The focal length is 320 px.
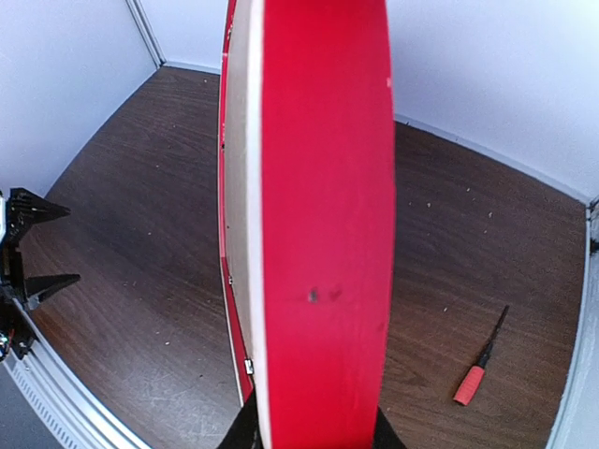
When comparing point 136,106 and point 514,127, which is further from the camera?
point 136,106

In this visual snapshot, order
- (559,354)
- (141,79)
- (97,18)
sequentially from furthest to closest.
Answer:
(141,79)
(97,18)
(559,354)

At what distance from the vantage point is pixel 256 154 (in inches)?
1.52

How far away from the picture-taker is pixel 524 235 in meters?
0.450

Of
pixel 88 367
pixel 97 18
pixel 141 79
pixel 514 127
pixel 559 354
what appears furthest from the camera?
pixel 141 79

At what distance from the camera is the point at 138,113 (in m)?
0.676

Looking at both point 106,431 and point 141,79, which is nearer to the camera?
point 106,431

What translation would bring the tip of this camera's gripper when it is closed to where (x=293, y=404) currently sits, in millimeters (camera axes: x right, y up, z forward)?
(-3, 26, -47)

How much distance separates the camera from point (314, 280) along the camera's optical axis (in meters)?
0.042

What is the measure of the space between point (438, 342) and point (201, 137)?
0.562 metres

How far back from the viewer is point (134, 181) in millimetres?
573

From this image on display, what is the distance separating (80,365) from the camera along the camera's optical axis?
0.405m

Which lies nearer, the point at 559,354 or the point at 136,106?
the point at 559,354

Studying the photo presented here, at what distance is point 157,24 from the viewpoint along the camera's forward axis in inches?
26.86

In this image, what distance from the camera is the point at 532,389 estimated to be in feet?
1.100

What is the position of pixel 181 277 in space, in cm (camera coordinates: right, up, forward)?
(-19.3, -8.6, 46.8)

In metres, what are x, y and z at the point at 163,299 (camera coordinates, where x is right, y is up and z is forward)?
(-0.220, -0.121, 0.453)

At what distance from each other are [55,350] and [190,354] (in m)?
0.287

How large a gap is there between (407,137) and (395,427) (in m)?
0.486

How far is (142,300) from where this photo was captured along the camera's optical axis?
455mm

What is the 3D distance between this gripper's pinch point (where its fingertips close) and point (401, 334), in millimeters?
352

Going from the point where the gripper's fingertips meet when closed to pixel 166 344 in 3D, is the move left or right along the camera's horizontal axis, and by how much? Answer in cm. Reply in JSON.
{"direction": "left", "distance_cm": 20.7}

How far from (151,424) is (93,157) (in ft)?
1.927

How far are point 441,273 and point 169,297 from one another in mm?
414

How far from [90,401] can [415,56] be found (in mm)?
805

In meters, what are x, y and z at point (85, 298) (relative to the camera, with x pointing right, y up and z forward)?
(-0.388, -0.136, 0.461)

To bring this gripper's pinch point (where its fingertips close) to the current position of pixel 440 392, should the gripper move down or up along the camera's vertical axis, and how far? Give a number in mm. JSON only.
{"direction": "down", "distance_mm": 174}
